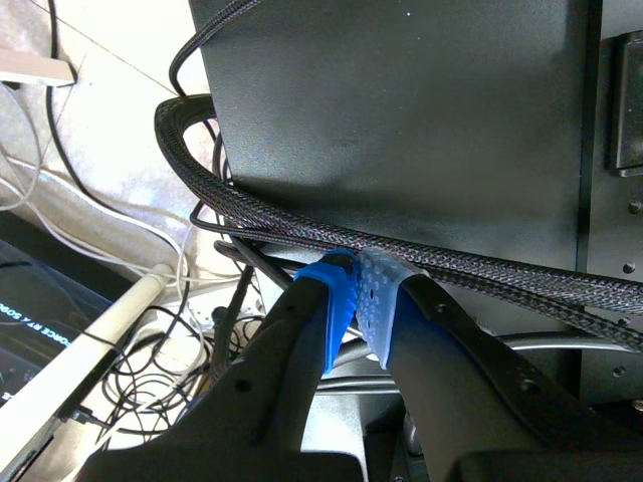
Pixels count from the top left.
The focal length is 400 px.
the black panel seen at (402, 100) or point (145, 22) in front:
the black panel seen at (402, 100)
point (16, 124) or point (562, 49) in front:
point (562, 49)
point (171, 294) or point (375, 378) in front:
point (375, 378)
point (383, 230) camera range:
186 millimetres
dist the black panel seen at (402, 100) to point (16, 124):
1049 millimetres
line length point (171, 294) to point (383, 230):
987 millimetres
